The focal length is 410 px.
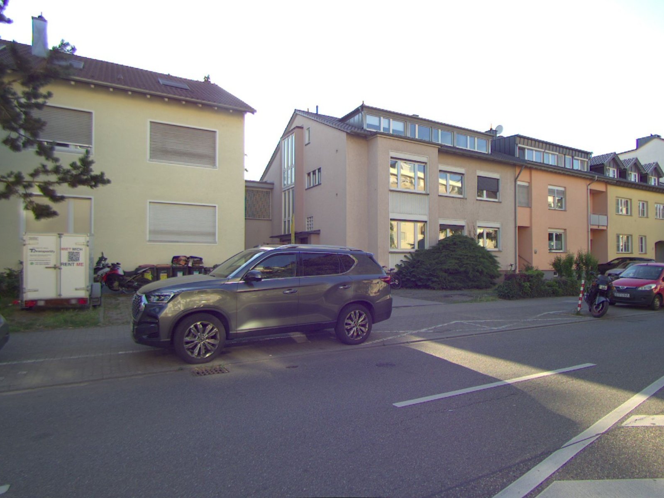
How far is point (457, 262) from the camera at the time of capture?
20538 mm

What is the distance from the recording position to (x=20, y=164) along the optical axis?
48.4ft

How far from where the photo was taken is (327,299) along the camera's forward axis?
7427 mm

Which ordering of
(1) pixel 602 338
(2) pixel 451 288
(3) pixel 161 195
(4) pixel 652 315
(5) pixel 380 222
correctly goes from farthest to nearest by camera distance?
(5) pixel 380 222 → (2) pixel 451 288 → (3) pixel 161 195 → (4) pixel 652 315 → (1) pixel 602 338

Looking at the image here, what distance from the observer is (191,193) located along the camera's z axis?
57.2 feet

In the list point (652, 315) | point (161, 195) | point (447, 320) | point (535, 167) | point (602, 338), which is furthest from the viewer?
point (535, 167)

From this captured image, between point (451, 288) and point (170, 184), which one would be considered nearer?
point (170, 184)

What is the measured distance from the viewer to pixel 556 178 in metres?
29.6

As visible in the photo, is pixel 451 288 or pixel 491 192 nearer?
pixel 451 288

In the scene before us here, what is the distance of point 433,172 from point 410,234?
147 inches

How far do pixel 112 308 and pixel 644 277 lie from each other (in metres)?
16.7

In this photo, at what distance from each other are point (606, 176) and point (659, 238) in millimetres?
12076

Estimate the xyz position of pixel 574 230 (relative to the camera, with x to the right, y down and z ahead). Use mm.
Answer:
(18441, -1336, 30545)

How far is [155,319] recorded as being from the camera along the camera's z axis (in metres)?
5.97

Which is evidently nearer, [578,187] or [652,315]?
[652,315]

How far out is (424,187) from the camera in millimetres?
22384

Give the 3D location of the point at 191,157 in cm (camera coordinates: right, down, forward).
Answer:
(-595, -374, 1760)

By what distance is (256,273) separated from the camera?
261 inches

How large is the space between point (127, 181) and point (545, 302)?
16243mm

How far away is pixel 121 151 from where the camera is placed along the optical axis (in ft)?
53.2

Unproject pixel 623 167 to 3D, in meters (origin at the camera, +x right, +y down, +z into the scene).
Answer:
(25.87, -6.94, 35.48)

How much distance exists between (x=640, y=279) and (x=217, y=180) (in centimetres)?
1651

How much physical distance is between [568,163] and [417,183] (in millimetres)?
16464
